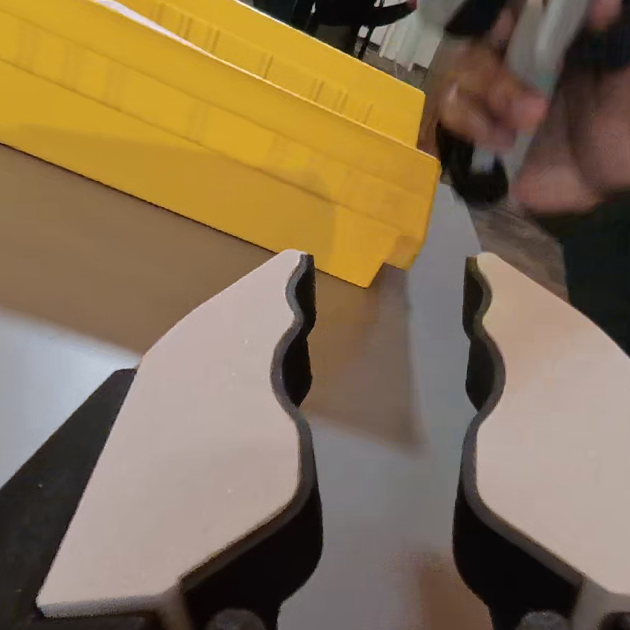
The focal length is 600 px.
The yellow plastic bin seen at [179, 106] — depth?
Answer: about 34.6 centimetres
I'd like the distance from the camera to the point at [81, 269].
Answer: about 31.1 centimetres
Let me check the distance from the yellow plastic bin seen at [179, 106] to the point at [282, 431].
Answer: about 30.0 centimetres
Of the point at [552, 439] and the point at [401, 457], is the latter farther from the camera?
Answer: yes
